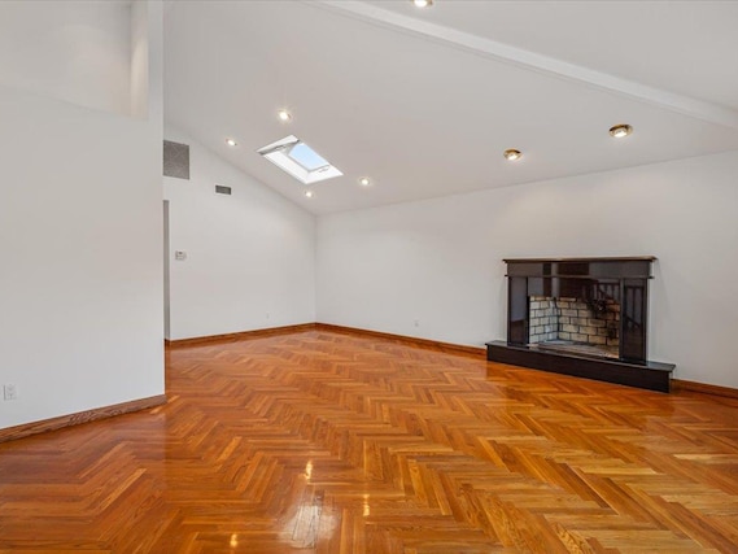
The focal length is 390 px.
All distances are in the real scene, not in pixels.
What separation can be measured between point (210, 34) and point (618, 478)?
16.3 ft

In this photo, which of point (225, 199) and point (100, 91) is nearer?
point (100, 91)

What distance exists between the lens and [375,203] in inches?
259

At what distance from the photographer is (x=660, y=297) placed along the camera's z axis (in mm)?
3974

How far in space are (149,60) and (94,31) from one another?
2.52ft

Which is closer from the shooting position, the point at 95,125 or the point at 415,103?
the point at 95,125

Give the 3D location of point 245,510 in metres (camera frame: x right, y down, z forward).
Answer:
(-0.61, 1.15, 1.91)

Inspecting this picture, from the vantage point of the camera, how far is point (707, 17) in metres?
2.29

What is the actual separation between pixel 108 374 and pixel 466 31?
12.8ft

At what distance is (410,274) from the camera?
244 inches

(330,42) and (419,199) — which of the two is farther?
(419,199)

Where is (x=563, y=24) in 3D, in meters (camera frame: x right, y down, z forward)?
(1.31, -1.70, 2.61)

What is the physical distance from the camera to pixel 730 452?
8.25 ft

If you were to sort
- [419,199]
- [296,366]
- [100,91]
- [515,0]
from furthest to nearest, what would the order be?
1. [419,199]
2. [296,366]
3. [100,91]
4. [515,0]

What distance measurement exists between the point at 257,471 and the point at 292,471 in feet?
0.67

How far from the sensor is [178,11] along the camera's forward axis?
373 centimetres

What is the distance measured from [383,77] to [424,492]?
3456 millimetres

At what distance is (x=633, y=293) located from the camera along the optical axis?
4023mm

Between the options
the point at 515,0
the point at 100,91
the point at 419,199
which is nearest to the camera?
the point at 515,0

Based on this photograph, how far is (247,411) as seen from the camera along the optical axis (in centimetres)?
323

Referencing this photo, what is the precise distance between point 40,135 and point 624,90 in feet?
14.7

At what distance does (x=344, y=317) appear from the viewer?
23.7ft

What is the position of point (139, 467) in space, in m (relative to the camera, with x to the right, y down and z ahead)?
(-1.37, 1.14, 2.33)
